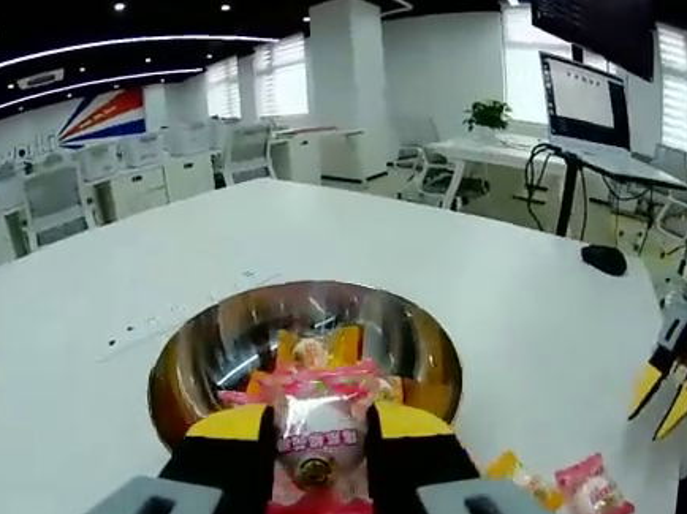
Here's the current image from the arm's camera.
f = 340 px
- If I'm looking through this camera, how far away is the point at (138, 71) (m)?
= 4.84
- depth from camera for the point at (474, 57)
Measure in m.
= 3.82
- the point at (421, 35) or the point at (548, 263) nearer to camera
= point at (548, 263)
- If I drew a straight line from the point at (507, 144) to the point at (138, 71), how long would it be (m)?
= 6.42
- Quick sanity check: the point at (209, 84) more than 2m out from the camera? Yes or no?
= Yes
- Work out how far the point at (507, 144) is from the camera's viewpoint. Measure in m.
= 2.26
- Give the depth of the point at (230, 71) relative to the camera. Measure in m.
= 5.44
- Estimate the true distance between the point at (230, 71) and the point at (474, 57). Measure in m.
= 4.40
